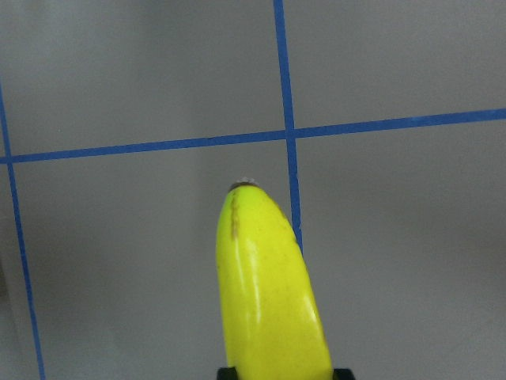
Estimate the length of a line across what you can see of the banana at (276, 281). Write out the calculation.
Real span ≈ 3.9 cm
Opposite edges: (220, 289), (308, 277)
Apparent span = √((308 − 220)² + (289 − 277)²) = 89 px
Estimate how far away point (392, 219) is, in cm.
38.0
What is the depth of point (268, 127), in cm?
40.4
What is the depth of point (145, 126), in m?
0.45
